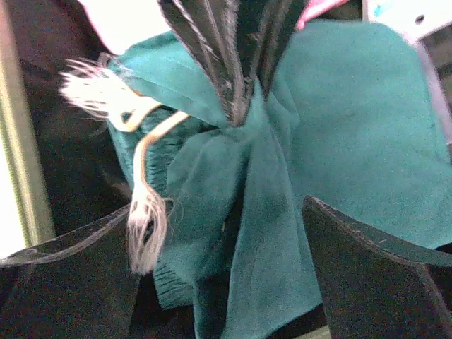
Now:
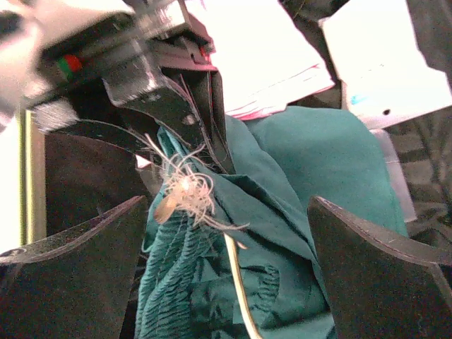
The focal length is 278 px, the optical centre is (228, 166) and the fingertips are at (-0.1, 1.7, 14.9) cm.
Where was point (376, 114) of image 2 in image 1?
[407, 25]
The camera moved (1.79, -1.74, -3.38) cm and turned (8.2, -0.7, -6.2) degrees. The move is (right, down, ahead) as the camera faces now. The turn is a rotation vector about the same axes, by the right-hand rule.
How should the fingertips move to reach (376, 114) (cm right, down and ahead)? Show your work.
In image 1: (407, 25)
Lens distortion: small
With the camera's turn undone = (407, 25) rotated by (-8.2, 0.7, 6.2) degrees = (413, 90)
Disparity in x = 413 - 376 = 37 px
Pixels from centre = 413 - 228 = 185 px
Depth = (focal length * move right - pixels from centre * move ahead) / disparity = (278 * 1.79 - 185 * (-3.38)) / 37 = (497.62 - (-625.3)) / 37 = 1122.92 / 37 = 30.3 cm
Right of the camera = (x - centre x) * depth / focal length = (376 - 228) * 30.3 / 278 = 16.1 cm
Down from the camera = (y - centre y) * depth / focal length = (114 - 166) * 30.3 / 278 = -5.7 cm
From the fingertips = (right, down, depth) - fingertips = (16.1, -5.7, 30.3) - (-0.1, 1.7, 14.9) = (16.2, -7.4, 15.4) cm
Would closing now pinch that exact spot? no
